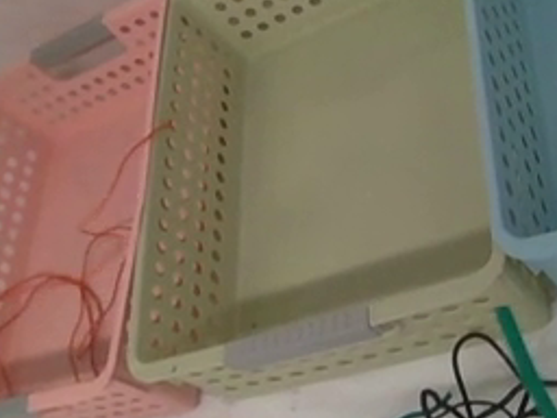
Input: 100 centimeters — is the point at (x=70, y=105) closer than that to the camera?
Output: yes
Input: I want to know how far the point at (x=5, y=27) is from the camera. Answer in centimeters. Use a full sentence.
Output: By my estimate, the point at (x=5, y=27) is 68.5 centimeters from the camera.
Input: What's the depth to the point at (x=364, y=85) in centimeters? Use a full sentence.
Output: Seen from the camera, the point at (x=364, y=85) lies at a depth of 55.6 centimeters.
Input: The point at (x=16, y=57) and the point at (x=162, y=75): which one is nearer to the camera? Use a full sentence.
Output: Checking the point at (x=16, y=57) against the point at (x=162, y=75), the one with less depth is the point at (x=162, y=75).
Input: Is distance camera to the point at (x=296, y=94) smaller than 80 centimeters?
Output: yes
Input: Quick one: depth of the point at (x=475, y=412) in centimeters? Tell me briefly.
Output: The point at (x=475, y=412) sits 41.7 centimeters from the camera.
